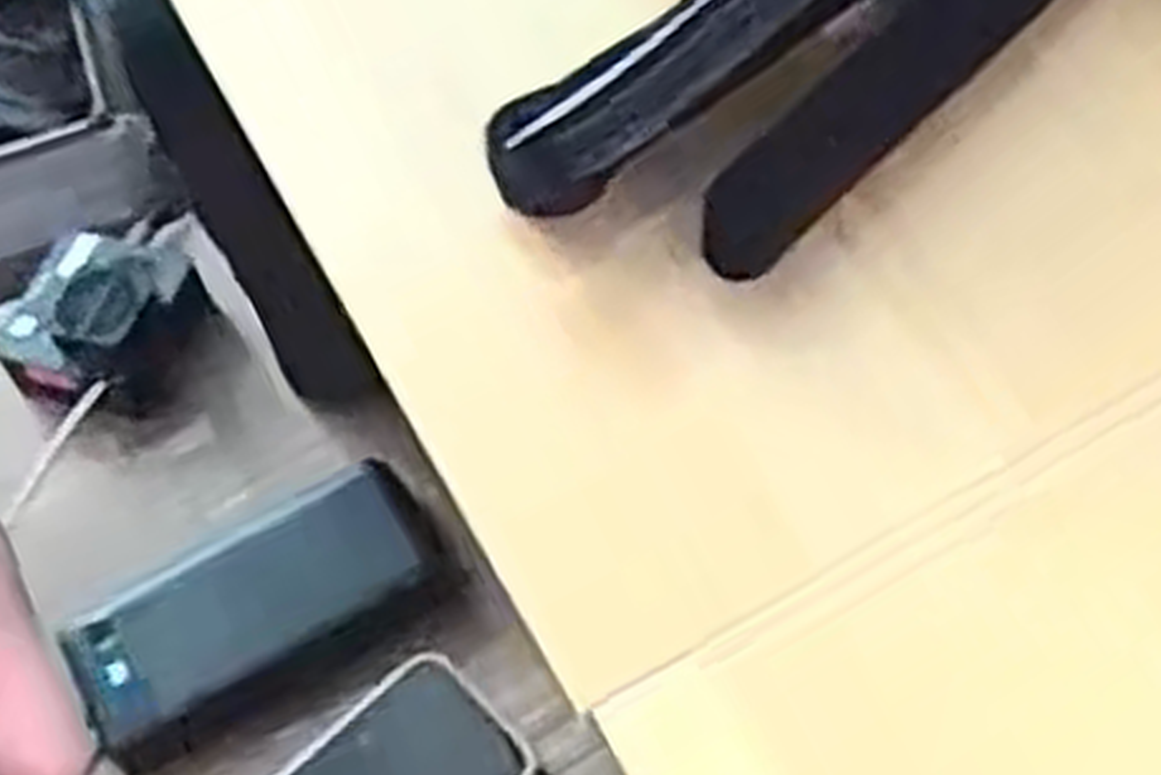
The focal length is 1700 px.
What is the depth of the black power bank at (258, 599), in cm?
73.9
